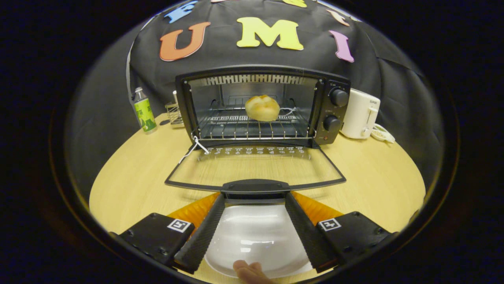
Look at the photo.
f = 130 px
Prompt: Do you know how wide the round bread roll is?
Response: 6.3 cm

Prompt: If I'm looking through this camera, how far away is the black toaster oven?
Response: 20.4 cm

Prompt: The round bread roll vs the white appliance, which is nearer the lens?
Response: The round bread roll

